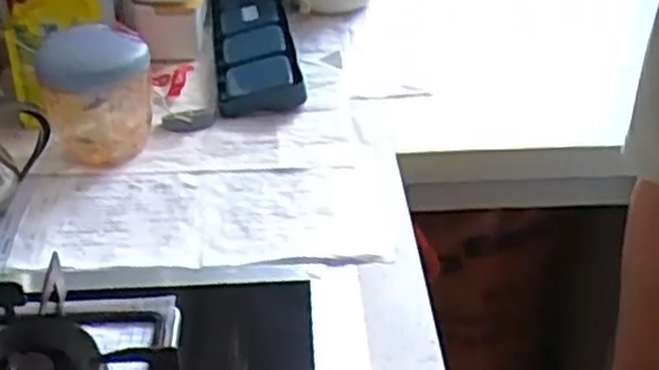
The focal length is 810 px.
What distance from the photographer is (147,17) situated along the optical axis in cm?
101.8

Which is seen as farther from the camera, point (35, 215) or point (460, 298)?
point (460, 298)

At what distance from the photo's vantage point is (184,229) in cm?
80.9

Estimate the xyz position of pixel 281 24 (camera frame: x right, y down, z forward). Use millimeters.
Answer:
(-65, -218, 1094)

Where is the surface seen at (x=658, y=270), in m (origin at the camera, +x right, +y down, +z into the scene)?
(0.263, 0.068, 0.677)

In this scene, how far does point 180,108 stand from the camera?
3.216 ft

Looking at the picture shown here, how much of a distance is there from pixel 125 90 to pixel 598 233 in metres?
0.782

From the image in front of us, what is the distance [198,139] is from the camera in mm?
930

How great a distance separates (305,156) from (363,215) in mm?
121

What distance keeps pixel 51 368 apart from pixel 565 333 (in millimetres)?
1013

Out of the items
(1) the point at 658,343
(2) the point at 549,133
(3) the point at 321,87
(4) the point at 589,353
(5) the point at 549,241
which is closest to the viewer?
(1) the point at 658,343

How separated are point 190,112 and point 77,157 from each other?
0.146m

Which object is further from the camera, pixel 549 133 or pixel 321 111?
pixel 549 133

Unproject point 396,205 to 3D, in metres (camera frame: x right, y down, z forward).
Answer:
(0.068, 0.021, 0.840)

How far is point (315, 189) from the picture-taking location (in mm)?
856

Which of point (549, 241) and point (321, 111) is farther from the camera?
point (549, 241)

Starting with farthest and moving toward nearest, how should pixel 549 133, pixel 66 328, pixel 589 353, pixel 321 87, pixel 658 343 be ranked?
pixel 549 133 → pixel 589 353 → pixel 321 87 → pixel 658 343 → pixel 66 328

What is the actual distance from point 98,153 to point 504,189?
0.482 m

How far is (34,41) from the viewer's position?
91.1 cm

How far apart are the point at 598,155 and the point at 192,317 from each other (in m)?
0.498

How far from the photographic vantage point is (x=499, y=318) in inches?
53.17

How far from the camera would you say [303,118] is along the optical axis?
97.1 cm

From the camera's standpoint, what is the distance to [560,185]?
99.0 cm
